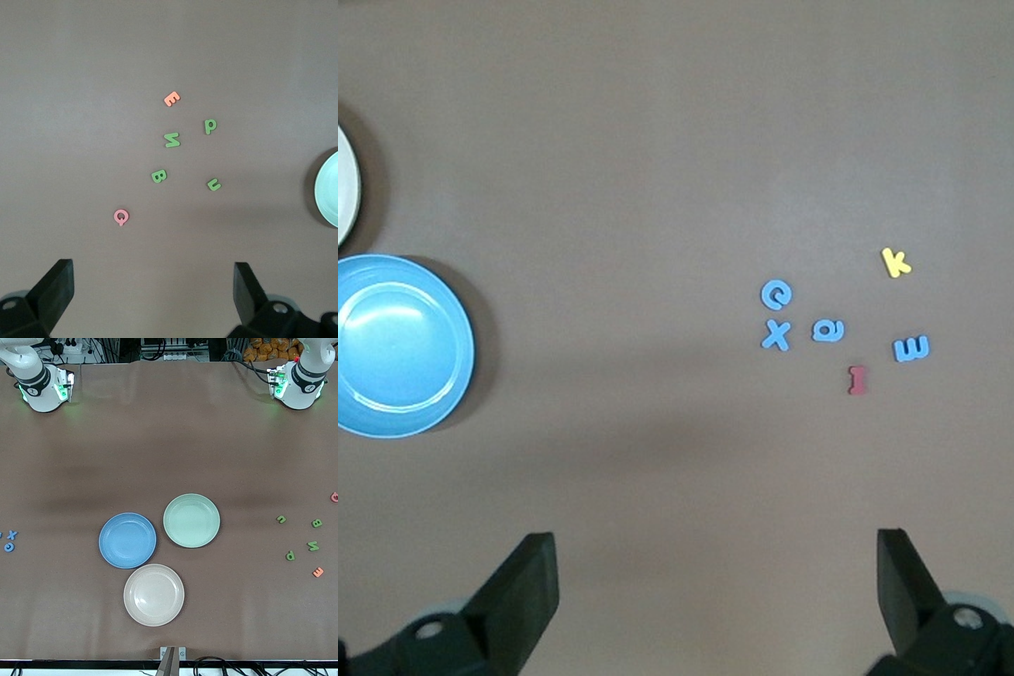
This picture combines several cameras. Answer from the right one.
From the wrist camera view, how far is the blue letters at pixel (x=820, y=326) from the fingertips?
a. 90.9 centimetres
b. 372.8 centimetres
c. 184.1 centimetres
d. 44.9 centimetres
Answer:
d.
